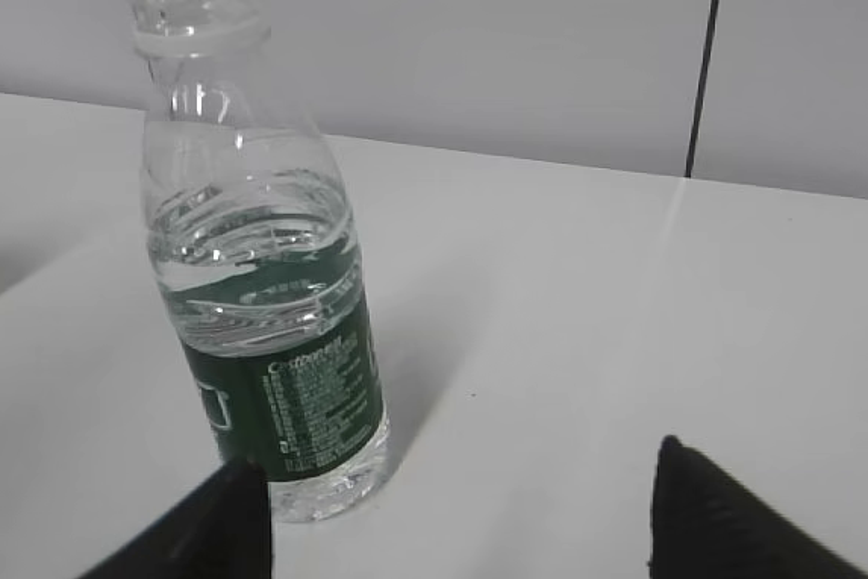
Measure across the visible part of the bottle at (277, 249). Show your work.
Physical span ≈ 5.6 cm
Edge pixels: (155, 273), (356, 235)
Apparent span = √((356 − 155)² + (273 − 235)²) = 205 px
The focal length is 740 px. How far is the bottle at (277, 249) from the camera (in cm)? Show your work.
Distance = focal length × physical span ÷ apparent span = 740 × 5.6 ÷ 205 = 20.2 cm
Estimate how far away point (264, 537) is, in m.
0.115
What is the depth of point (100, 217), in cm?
45.4
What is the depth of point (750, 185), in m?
0.447
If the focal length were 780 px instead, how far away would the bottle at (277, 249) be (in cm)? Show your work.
Distance = focal length × physical span ÷ apparent span = 780 × 5.6 ÷ 205 = 21.3 cm
